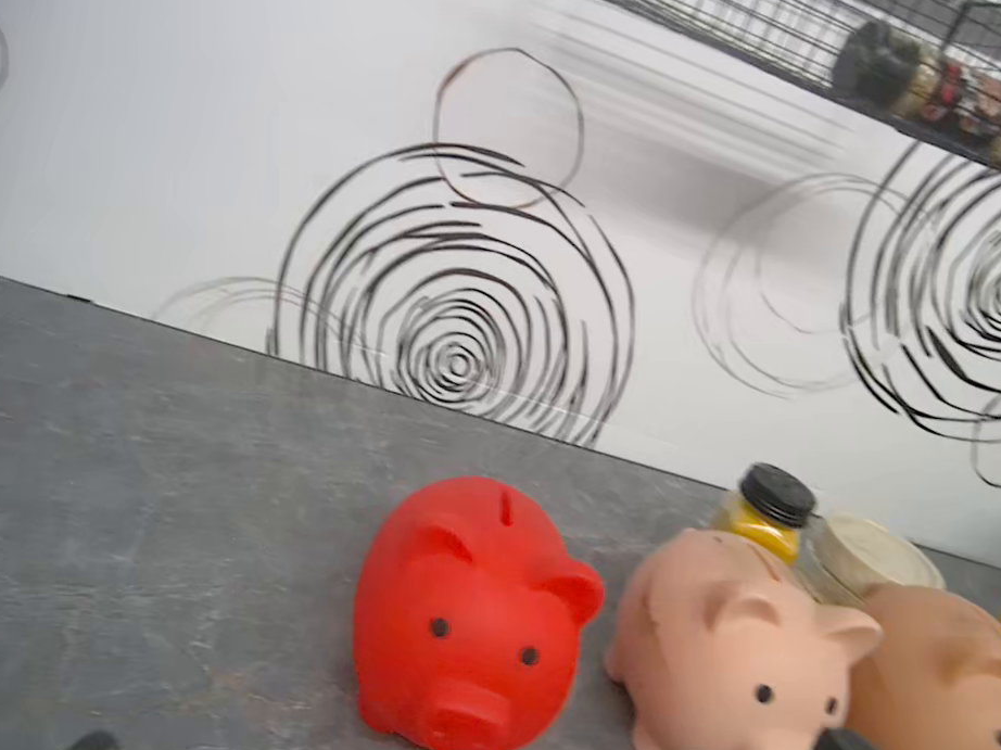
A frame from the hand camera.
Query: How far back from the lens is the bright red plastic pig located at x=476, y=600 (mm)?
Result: Roughly 288 millimetres.
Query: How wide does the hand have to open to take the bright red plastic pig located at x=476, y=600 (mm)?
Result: Around 95 millimetres across.
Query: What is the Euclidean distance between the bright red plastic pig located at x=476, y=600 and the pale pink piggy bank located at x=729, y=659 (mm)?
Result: Just about 126 millimetres.
